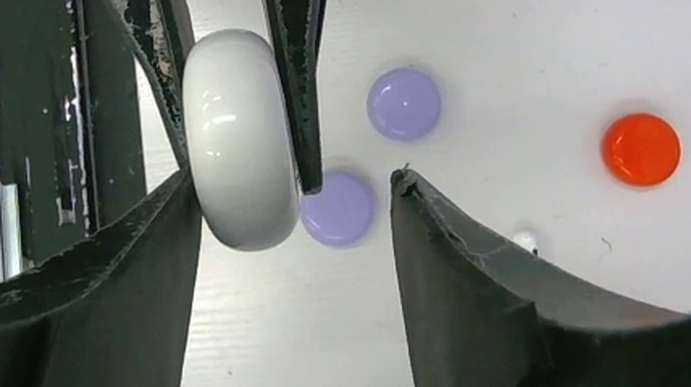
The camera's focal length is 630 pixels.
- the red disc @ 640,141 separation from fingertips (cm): 34.5
